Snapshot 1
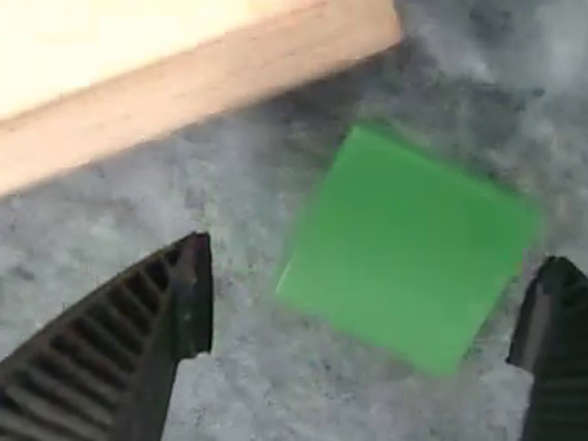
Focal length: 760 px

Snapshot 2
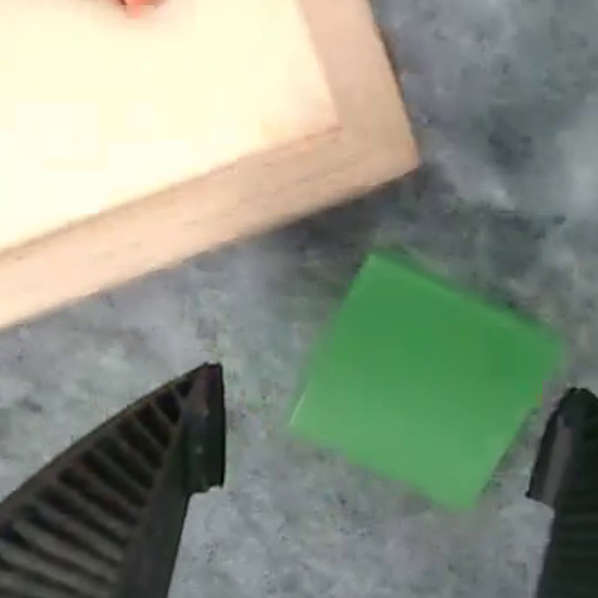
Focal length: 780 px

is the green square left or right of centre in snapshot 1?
Right
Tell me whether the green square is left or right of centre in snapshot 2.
Right
